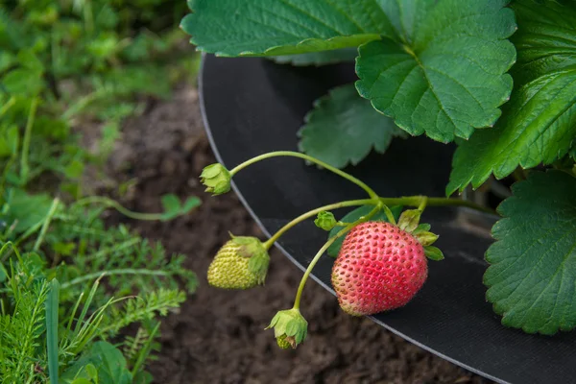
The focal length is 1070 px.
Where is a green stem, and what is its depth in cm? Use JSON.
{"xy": [385, 202], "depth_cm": 38.6}
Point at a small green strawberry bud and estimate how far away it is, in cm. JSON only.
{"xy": [239, 264], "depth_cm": 37.3}
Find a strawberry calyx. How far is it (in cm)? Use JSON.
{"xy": [420, 232], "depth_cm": 36.6}
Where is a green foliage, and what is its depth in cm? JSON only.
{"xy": [536, 255], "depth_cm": 36.4}
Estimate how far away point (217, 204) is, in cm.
52.9
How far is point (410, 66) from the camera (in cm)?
38.6
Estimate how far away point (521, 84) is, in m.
0.373
